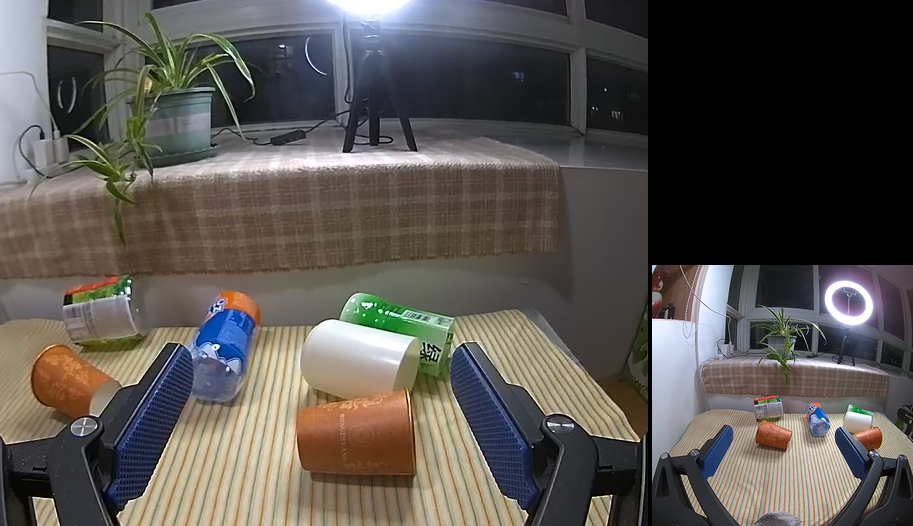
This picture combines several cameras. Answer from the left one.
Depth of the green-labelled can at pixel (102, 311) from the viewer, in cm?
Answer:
40.7 cm
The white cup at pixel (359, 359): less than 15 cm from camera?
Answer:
No
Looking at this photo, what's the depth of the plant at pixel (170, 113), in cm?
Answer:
52.9 cm
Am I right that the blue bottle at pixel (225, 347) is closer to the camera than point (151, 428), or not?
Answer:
No
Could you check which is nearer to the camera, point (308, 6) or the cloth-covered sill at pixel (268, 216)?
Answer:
The cloth-covered sill at pixel (268, 216)
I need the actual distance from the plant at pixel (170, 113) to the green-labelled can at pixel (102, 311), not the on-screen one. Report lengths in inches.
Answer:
12.4 in
